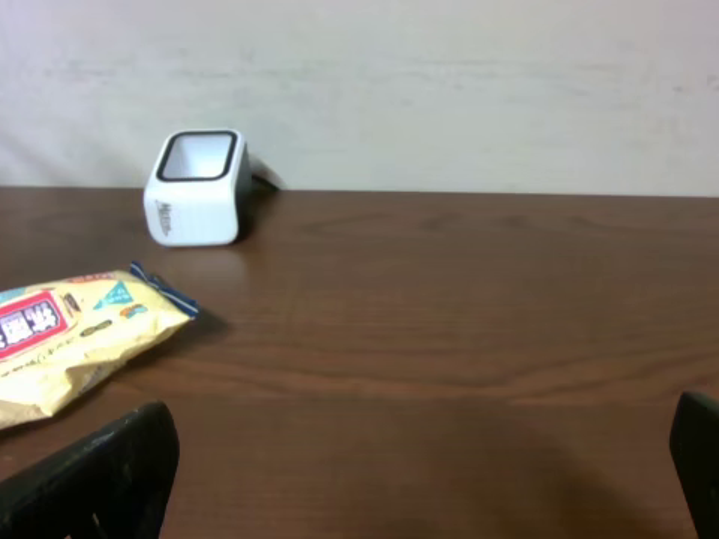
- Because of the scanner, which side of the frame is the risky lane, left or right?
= left
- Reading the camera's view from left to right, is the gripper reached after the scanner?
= yes
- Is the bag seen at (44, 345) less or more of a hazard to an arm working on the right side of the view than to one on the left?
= less
